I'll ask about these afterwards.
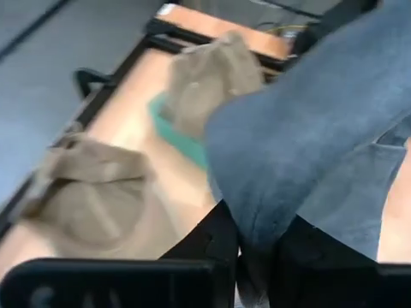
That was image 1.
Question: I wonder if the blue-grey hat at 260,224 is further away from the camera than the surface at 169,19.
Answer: no

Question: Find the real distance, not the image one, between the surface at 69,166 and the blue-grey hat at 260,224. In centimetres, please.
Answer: 39.6 cm

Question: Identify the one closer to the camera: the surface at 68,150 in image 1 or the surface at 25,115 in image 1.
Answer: the surface at 68,150 in image 1

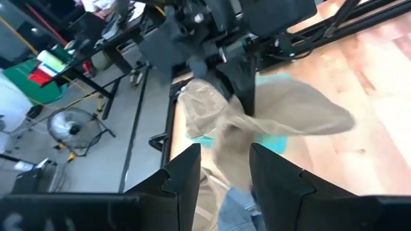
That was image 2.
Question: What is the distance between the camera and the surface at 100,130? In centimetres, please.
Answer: 257.0 cm

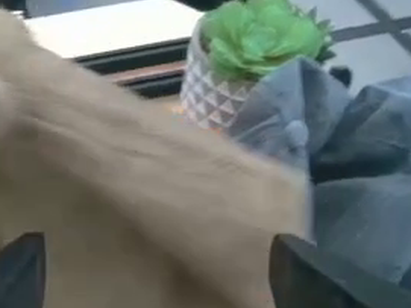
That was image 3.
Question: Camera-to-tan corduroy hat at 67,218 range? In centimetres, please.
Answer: 12.7 cm

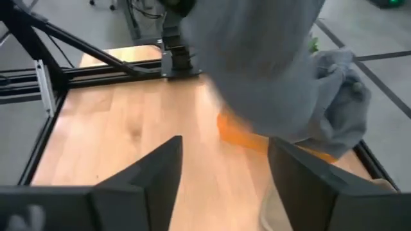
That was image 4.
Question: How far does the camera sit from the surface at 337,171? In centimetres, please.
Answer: 7.0 cm

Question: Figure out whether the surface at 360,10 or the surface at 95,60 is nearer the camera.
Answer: the surface at 95,60

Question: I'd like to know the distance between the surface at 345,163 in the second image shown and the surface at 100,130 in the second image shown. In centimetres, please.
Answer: 269.6 cm

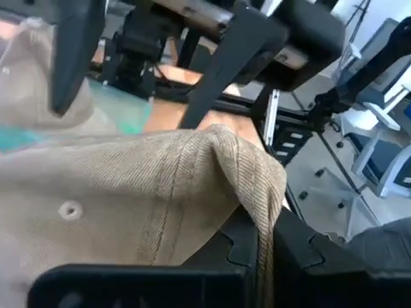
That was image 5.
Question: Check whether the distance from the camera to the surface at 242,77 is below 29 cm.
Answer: yes

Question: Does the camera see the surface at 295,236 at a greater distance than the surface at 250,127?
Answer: no

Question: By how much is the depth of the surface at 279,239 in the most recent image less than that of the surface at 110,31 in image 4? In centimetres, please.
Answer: 242.7 cm

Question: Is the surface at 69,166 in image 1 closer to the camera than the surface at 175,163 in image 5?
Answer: no

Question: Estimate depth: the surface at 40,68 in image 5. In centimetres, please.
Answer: 42.5 cm

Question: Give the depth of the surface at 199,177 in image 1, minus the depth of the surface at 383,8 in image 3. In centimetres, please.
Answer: -189.6 cm

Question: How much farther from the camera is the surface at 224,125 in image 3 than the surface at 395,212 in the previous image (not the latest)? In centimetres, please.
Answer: 44.2 cm

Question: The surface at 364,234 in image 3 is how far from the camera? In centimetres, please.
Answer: 34.9 cm

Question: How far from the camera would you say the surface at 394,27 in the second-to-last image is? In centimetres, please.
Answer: 235.5 cm

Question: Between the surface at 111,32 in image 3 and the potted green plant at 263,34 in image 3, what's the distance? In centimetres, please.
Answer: 29.8 cm

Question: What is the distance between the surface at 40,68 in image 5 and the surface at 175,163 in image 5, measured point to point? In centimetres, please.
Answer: 41.4 cm

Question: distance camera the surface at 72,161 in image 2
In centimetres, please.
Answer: 272.7 cm

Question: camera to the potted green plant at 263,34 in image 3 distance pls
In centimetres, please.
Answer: 44.9 cm

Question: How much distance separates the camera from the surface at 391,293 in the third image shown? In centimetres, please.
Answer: 8.4 cm

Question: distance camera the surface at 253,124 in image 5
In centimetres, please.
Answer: 81.1 cm

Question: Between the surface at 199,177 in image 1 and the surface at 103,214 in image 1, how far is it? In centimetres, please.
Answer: 16.2 cm

